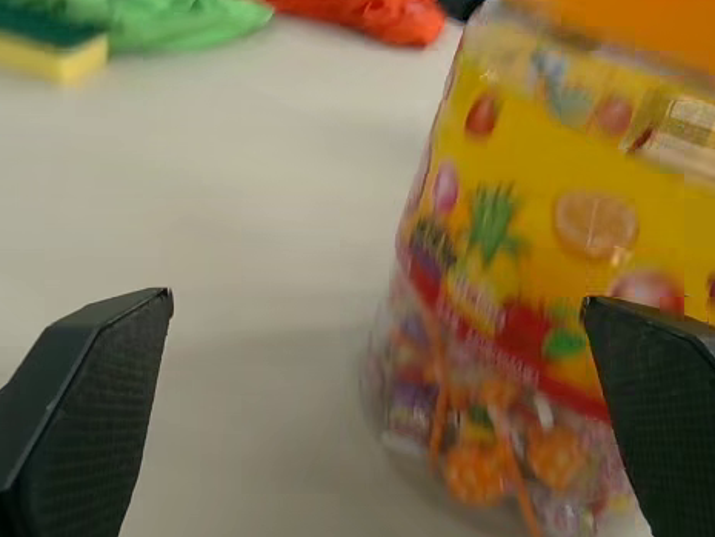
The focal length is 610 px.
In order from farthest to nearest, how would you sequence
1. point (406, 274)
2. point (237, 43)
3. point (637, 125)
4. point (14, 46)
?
1. point (237, 43)
2. point (14, 46)
3. point (406, 274)
4. point (637, 125)

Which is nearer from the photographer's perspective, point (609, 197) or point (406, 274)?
point (609, 197)

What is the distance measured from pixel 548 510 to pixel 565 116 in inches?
5.18

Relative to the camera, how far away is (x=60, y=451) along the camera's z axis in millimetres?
62

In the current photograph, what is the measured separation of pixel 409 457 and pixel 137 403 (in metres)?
0.16

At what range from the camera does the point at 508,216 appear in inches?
6.13

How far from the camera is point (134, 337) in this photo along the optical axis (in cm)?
8.4

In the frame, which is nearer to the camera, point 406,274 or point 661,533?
point 661,533

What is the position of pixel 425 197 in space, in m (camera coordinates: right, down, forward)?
(0.020, -0.022, 0.187)

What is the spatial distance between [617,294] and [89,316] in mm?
117

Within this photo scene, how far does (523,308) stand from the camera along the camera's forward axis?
162 mm

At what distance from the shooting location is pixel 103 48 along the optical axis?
1.569ft

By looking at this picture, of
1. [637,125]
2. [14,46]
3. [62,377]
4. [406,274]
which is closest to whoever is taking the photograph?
[62,377]

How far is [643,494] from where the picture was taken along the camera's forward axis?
0.08 metres

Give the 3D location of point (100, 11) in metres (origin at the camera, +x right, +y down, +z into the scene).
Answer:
(-0.208, -0.208, 0.482)

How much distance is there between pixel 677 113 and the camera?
126 mm

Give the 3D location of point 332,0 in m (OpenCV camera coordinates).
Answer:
(-0.029, -0.309, 0.697)

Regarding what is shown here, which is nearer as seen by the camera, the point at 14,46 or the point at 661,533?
the point at 661,533

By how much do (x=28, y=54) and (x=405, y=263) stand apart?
1.290 feet

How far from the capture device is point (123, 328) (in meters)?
0.08

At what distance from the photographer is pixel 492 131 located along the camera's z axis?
6.06 inches

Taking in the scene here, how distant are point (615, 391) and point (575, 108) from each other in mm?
70

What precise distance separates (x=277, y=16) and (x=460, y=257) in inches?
25.32
